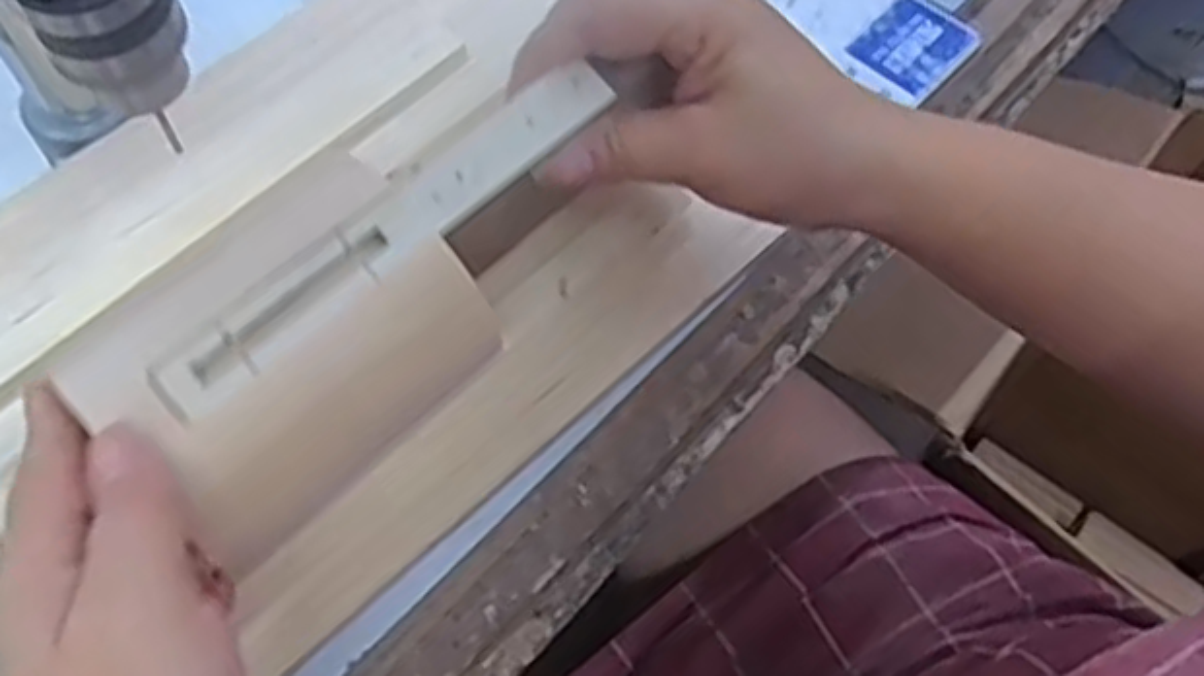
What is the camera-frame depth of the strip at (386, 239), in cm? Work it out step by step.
Edges: (177, 418), (615, 96)
Physical size across the view: about 14.9 cm
Size in the image = sqrt((615 - 177)^2 + (418 - 96)^2) = 544 px
Focal length: about 1140 px
Distance = focal length * physical size / size in the image = 1140 * 14.9 / 544 = 31.2 cm
